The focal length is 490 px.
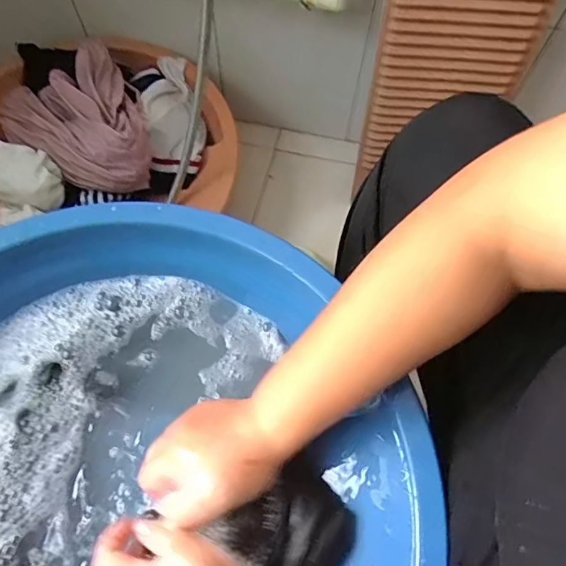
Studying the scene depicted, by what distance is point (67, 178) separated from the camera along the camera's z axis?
2.489 feet

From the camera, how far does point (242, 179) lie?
95.0 cm

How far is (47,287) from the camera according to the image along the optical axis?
47.8 cm

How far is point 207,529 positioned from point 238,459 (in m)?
0.05

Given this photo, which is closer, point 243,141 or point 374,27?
point 374,27

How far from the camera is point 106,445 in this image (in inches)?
16.79

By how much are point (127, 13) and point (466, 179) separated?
0.84 meters

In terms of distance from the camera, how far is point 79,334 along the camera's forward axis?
0.47 meters

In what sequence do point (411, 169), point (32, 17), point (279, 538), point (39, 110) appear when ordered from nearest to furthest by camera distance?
point (279, 538)
point (411, 169)
point (39, 110)
point (32, 17)

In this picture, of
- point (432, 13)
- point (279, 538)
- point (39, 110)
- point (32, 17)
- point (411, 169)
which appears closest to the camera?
point (279, 538)

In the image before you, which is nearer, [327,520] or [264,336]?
[327,520]

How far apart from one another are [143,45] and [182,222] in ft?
1.95

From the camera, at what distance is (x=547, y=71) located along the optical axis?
73.8 centimetres

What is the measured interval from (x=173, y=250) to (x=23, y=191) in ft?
1.30

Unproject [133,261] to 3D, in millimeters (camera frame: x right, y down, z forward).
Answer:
(-143, -20, 473)

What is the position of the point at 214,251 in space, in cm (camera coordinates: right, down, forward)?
(-6.1, -2.8, 44.3)

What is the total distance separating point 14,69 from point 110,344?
26.10 inches

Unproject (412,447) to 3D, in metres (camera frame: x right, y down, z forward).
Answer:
(0.095, 0.120, 0.356)

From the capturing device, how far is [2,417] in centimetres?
43.2

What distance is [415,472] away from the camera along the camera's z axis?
0.35 metres

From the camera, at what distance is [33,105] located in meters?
0.76

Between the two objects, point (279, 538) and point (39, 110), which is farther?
point (39, 110)

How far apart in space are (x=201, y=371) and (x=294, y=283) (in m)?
0.12
